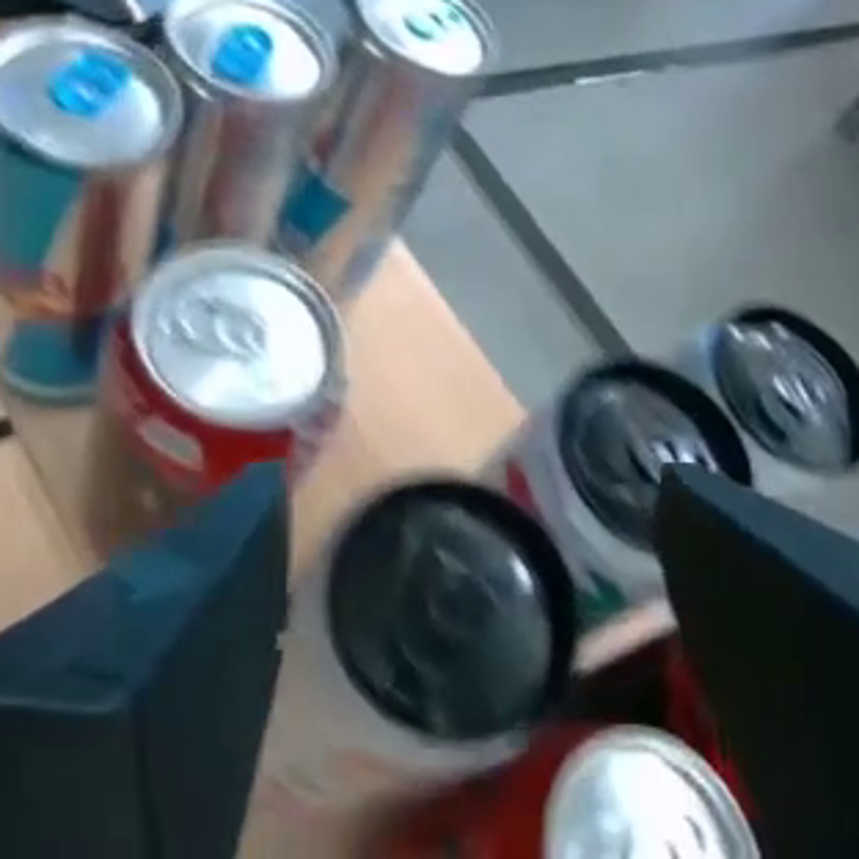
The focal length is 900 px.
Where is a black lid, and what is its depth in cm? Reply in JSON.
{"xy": [452, 623], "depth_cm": 17.5}
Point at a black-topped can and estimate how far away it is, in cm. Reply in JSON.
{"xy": [634, 419], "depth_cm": 22.0}
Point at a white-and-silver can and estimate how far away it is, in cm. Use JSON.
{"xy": [243, 45], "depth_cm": 27.4}
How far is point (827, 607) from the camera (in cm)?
7.1
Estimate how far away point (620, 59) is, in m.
2.558
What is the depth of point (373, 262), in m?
0.391
